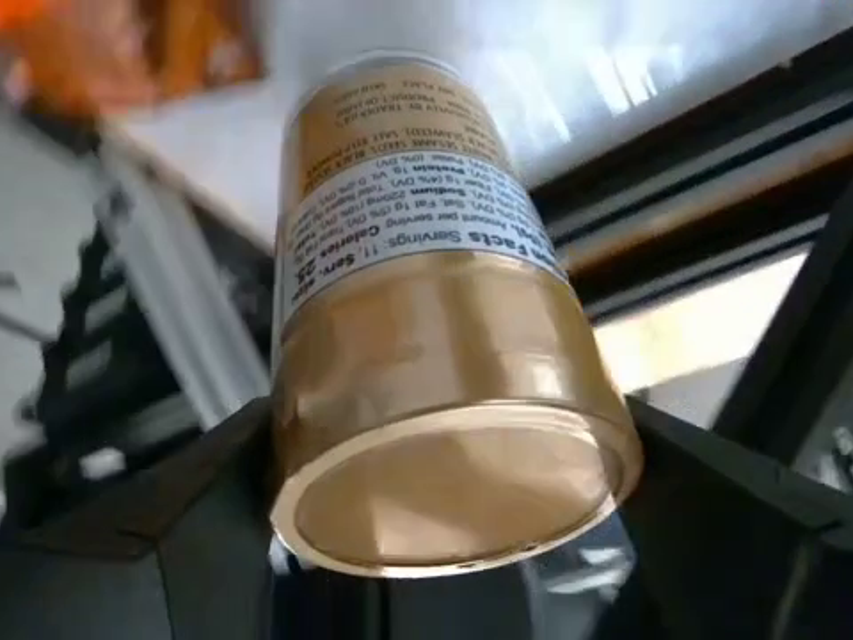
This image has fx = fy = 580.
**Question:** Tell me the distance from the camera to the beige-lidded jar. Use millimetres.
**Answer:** 87 millimeters

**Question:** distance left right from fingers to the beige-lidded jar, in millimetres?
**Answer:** left 4 millimeters

